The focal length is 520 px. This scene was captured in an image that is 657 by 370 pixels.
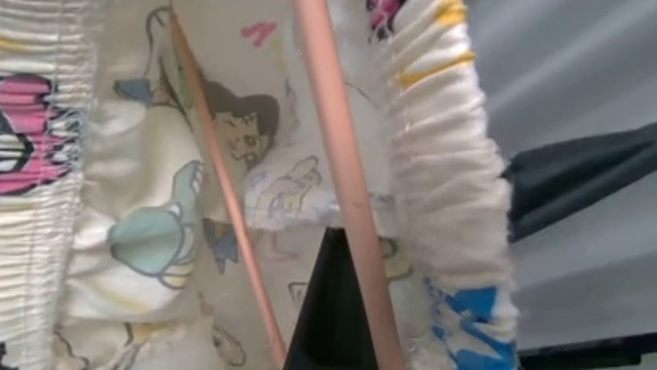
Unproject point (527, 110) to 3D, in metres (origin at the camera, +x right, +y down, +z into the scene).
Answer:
(0.484, -0.182, 1.249)

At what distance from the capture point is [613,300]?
3.617ft

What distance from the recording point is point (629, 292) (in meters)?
1.073

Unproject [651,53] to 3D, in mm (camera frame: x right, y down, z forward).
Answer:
(640, -262, 1012)

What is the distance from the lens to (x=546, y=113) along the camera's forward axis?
1208mm

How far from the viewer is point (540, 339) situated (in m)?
1.234

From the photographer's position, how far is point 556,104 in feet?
3.897

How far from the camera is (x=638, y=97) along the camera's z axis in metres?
1.039

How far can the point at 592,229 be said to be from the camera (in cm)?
114.0

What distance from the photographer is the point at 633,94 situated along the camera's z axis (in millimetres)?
1047

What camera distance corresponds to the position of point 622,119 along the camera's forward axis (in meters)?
1.054

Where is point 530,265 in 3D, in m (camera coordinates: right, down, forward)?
(0.509, 0.204, 1.267)
